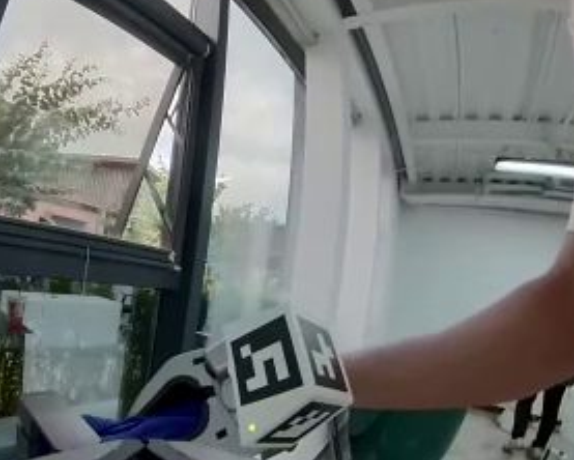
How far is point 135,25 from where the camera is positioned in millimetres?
858

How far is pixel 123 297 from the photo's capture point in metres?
0.898

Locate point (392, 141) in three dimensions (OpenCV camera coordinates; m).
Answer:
(1.171, -0.950, 3.671)

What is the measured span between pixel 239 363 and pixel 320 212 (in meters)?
1.536

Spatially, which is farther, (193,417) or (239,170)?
(239,170)

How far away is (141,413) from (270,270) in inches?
65.66

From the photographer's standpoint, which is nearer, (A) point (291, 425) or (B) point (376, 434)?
(A) point (291, 425)

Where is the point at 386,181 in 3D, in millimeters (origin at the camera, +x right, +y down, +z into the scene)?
(1011, -493, 3433)

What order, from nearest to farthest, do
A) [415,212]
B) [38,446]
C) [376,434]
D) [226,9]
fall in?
[38,446]
[226,9]
[376,434]
[415,212]

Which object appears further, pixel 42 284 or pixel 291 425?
pixel 42 284

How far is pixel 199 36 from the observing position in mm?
1050

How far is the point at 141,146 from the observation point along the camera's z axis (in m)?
0.907

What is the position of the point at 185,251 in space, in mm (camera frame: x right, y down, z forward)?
(-315, 64, 969)

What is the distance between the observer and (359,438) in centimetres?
184.1

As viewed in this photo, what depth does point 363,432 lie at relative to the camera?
1.833 meters

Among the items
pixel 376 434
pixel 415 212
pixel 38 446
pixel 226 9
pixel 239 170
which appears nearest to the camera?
pixel 38 446

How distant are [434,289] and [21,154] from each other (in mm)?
4402

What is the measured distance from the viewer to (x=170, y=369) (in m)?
0.257

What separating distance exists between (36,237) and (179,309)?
0.529 metres

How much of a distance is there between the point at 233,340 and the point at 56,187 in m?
0.694

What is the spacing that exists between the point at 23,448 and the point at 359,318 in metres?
2.568

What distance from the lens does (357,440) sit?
6.053 feet

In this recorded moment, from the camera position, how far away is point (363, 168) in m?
2.826
